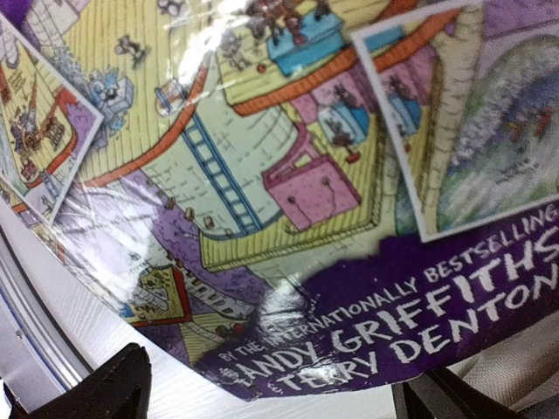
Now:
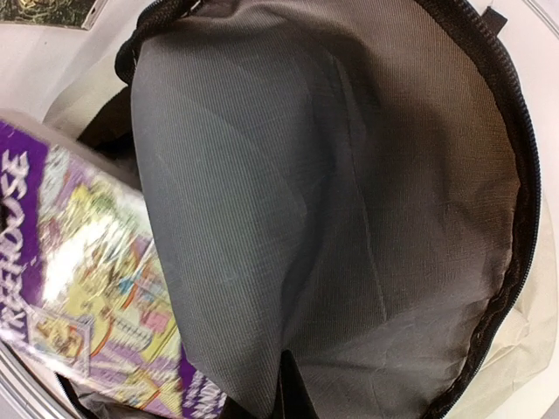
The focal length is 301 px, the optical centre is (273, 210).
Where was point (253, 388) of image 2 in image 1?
on the gripper
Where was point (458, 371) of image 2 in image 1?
out of view
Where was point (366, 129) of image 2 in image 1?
out of view
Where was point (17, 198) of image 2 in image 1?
moved
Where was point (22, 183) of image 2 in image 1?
moved
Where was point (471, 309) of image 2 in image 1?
out of view
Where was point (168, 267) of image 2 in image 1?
moved
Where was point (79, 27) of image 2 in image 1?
out of view
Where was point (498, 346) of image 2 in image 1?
out of view
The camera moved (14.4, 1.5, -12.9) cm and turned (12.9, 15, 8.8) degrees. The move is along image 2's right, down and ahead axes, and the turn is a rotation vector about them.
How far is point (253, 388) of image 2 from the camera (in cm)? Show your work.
Same point in image 1: it moves with the camera, so can't triangulate
Depth ≈ 6.9 cm
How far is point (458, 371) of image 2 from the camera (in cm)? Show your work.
Same point in image 1: out of view, so can't triangulate
Depth ≈ 17.0 cm
